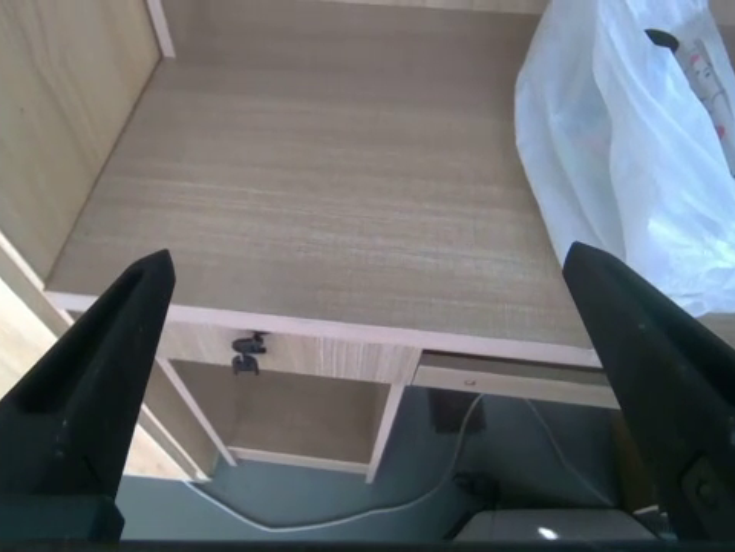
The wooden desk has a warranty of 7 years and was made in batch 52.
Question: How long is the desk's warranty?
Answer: The desk's warranty is 7 years.

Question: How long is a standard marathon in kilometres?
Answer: About 42.2 kilometres

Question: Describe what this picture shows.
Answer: A black two-fingered gripper is over a wood-grain desk with a white plastic bag on the right, and below the desk are an open compartment and cables on a grey-green floor.

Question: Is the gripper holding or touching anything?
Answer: No, there is nothing between its fingers.

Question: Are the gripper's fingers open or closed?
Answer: Wide open

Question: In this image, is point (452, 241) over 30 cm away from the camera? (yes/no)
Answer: Yes

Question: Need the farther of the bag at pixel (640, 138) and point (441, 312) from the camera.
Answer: It's point (441, 312).

